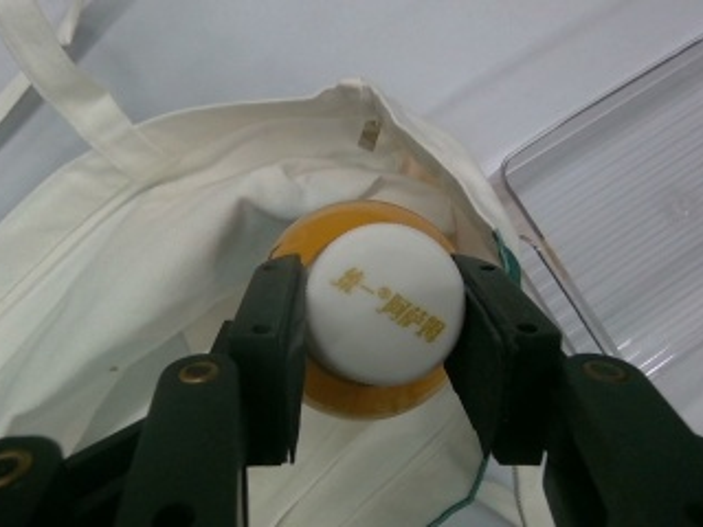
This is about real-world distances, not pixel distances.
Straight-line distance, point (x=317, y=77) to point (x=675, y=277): 25.1cm.
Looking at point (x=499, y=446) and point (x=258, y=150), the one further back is point (x=258, y=150).
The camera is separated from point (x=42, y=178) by 27.1cm.
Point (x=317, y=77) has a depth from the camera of 29.3cm.
